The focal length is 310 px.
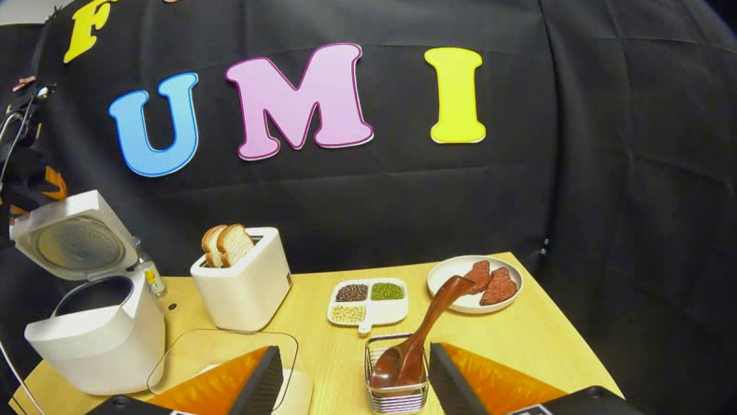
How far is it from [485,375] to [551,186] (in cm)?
94.1

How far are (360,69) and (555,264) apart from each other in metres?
0.921

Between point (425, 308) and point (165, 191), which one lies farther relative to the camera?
point (165, 191)

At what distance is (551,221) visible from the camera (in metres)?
0.886

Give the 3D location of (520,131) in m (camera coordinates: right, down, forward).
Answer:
(0.453, -0.257, 0.786)

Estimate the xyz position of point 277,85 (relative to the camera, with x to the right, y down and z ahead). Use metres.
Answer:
(-0.228, -0.358, 0.692)

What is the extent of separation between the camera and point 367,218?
2.668 feet

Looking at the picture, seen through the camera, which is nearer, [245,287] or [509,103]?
[245,287]

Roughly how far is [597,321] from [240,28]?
4.685 ft

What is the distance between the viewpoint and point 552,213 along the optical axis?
2.878 feet

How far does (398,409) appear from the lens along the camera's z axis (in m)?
0.300

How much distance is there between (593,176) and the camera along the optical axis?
2.317 ft

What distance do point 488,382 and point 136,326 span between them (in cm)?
50.2

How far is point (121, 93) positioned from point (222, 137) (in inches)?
15.15

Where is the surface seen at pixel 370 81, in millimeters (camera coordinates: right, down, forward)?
(8, -367, 715)

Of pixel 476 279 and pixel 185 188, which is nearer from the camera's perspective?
pixel 476 279

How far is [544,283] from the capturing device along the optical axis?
916mm

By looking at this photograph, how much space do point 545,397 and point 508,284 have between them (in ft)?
1.736

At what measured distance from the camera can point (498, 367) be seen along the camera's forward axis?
0.339 feet

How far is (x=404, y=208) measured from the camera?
816 mm

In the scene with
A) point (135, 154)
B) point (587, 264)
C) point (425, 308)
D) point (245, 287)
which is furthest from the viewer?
point (587, 264)

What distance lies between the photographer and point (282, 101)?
2.316 feet

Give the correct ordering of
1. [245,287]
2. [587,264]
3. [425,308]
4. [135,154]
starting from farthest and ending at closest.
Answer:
[587,264] > [135,154] > [425,308] > [245,287]
